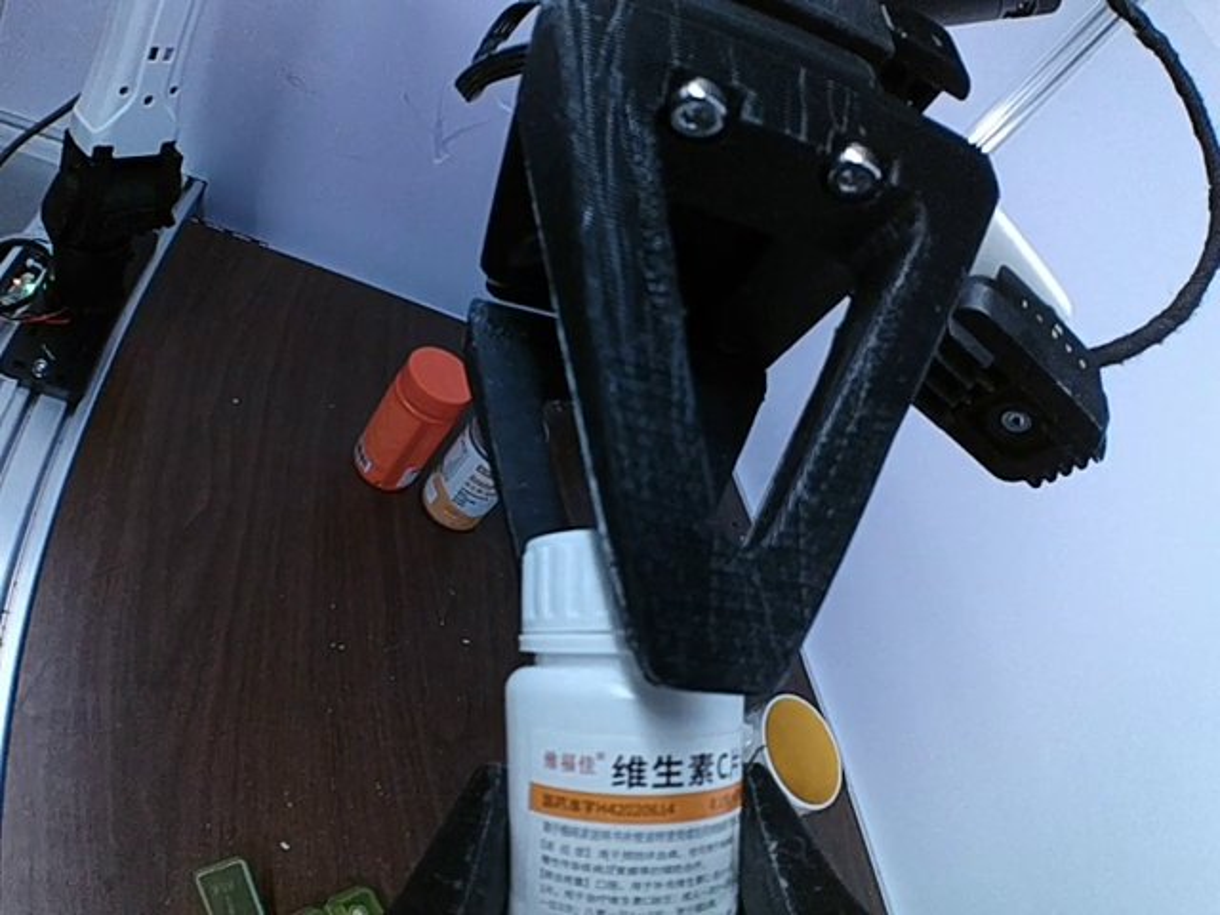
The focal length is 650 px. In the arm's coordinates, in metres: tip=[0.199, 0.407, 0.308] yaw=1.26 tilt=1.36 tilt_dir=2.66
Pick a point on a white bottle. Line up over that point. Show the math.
White bottle: at (624, 767)
Where the gripper would land: (629, 799)
Offset right in the image ≈ -0.020 m
Offset up in the image ≈ -0.007 m (as if seen from straight overhead; perspective puts the point's pixel above the landing spot)
Image right, in the arm's axes = (cos(yaw), sin(yaw)) = (cos(1.26), sin(1.26)) = (0.306, 0.952)
Image up, in the arm's axes = (-sin(yaw), cos(yaw)) = (-0.952, 0.306)
Move = offset right × image right + offset up × image up = -0.020 × (0.306, 0.952) + (-0.007) × (-0.952, 0.306) = (0.001, -0.021) m
Goal = tip + move = (0.199, 0.407) + (0.001, -0.021) = (0.200, 0.386) m
Distance to move = √(0.001² + (-0.021)²) = 0.021 m
Lined up before moving (within 0.02 m)? 0.021 ≥ 0.02, so no
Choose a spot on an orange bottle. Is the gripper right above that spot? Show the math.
Orange bottle: at (426, 399)
Where the gripper would land: (629, 799)
Offset right in the image ≈ -0.022 m
Offset up in the image ≈ 0.305 m
Image right, in the arm's axes = (cos(yaw), sin(yaw)) = (cos(1.26), sin(1.26)) = (0.306, 0.952)
Image up, in the arm's axes = (-sin(yaw), cos(yaw)) = (-0.952, 0.306)
Move = offset right × image right + offset up × image up = -0.022 × (0.306, 0.952) + 0.305 × (-0.952, 0.306) = (-0.297, 0.072) m
Goal = tip + move = (0.199, 0.407) + (-0.297, 0.072) = (-0.098, 0.479) m
Distance to move = √((-0.297)² + 0.072²) = 0.306 m
Lined up (within 0.02 m)? 0.306 ≥ 0.02, so no
